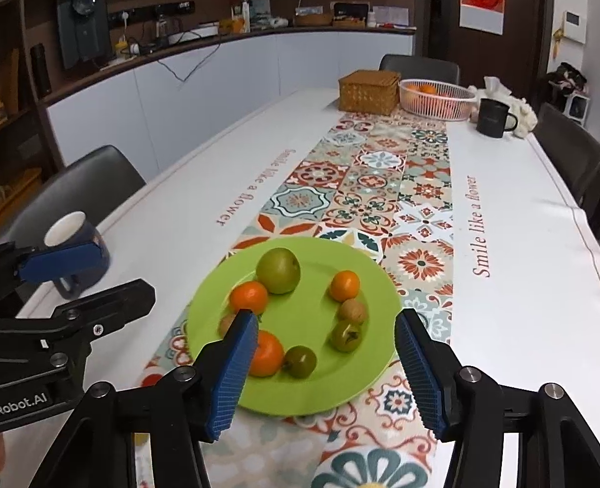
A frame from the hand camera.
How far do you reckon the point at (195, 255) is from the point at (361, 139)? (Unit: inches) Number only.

17.9

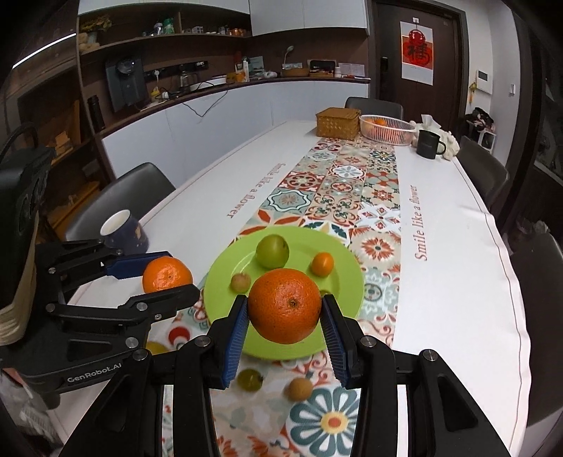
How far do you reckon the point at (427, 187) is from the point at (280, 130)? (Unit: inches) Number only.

27.1

